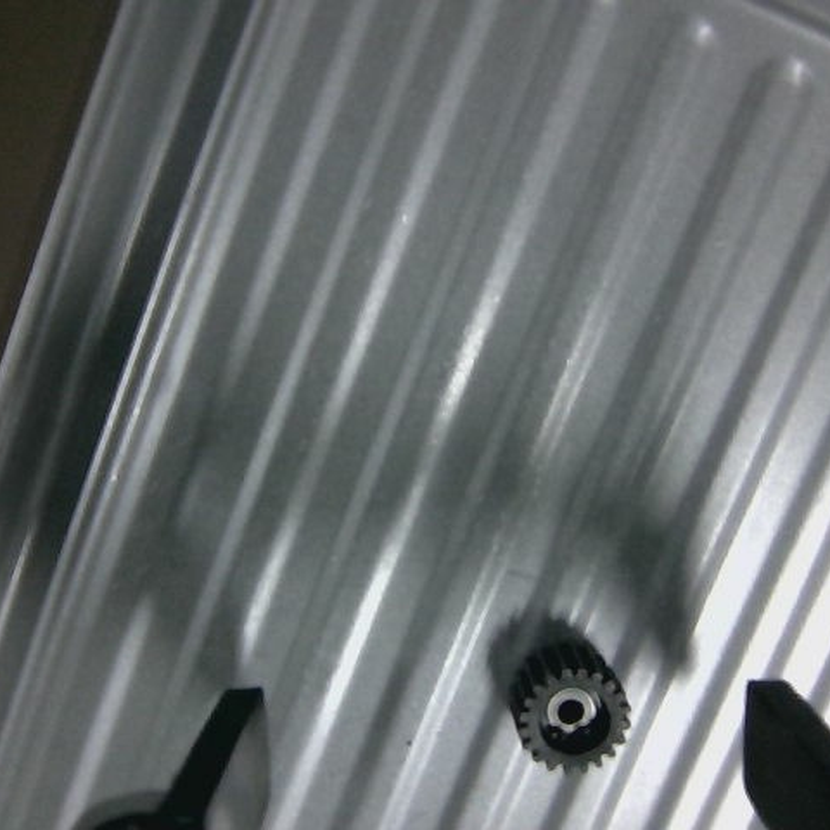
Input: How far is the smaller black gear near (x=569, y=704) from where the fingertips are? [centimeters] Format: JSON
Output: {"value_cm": 1.4}
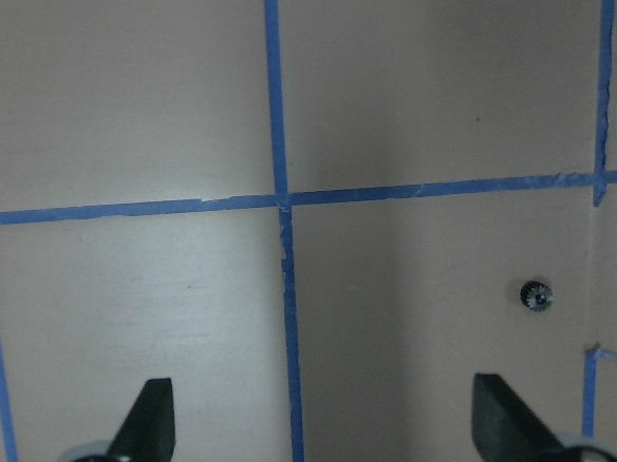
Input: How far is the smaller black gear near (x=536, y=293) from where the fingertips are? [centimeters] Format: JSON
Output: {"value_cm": 28.7}
